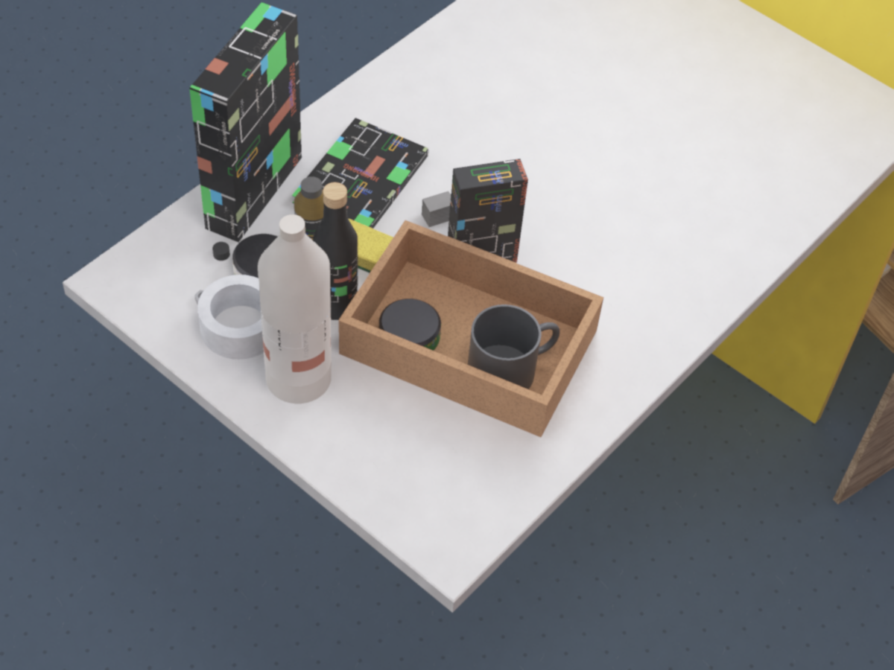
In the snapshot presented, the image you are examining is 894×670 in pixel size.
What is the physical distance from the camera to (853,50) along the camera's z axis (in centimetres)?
249.5

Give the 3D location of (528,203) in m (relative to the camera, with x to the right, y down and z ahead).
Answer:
(0.121, -0.195, 2.296)

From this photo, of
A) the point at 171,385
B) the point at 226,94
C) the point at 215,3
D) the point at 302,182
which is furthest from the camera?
the point at 215,3

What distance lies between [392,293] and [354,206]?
16.0 centimetres

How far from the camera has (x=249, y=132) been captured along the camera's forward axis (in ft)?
6.91

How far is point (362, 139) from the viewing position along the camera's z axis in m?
2.33

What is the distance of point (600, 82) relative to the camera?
2461 millimetres

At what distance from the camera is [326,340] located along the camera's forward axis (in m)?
1.99

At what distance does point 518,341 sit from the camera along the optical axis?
2107 mm

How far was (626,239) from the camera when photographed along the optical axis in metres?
2.26

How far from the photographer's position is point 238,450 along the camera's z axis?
302.6cm

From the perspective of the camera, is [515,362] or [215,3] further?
[215,3]

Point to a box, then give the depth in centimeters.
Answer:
(248, 120), 208.8 centimeters

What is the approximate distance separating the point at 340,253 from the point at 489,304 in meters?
0.25

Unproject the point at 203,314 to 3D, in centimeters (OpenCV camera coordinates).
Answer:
(-32.6, -2.7, 207.9)

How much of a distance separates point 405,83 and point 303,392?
2.067ft

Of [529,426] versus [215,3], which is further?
[215,3]

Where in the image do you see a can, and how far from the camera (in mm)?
(412, 321), 2103 mm

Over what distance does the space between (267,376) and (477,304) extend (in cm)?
32.0
